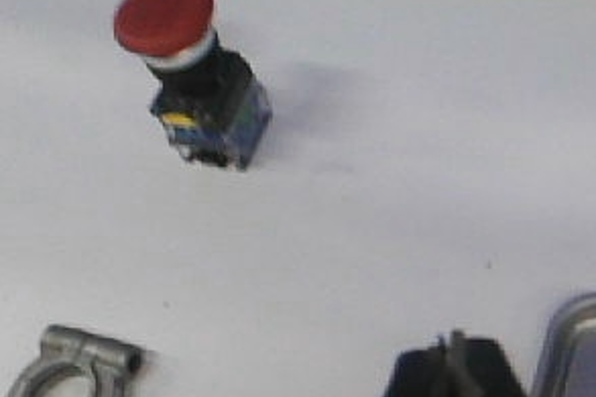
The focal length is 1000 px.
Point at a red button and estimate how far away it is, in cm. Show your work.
Location: (161, 19)
Endpoints: (114, 16), (210, 16)
Size in the image = 210 - 114 = 96 px
Real size ≈ 3.7 cm
Distance from the camera = focal length · real size / size in the image = 1000 · 3.7 / 96 = 38.5 cm
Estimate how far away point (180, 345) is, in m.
0.373
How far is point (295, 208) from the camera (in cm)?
40.3
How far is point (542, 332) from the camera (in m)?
0.353
